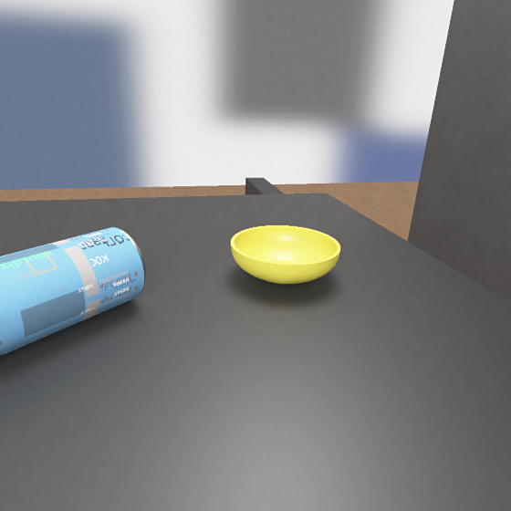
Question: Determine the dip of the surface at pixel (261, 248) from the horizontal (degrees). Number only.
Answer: 41

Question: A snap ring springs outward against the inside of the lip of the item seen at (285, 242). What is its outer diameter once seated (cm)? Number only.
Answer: 9

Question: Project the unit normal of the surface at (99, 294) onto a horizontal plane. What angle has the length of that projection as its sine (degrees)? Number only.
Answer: 85

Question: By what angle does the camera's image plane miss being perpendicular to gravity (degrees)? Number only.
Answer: 67

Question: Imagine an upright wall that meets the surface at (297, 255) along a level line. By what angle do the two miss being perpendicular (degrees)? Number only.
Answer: 30

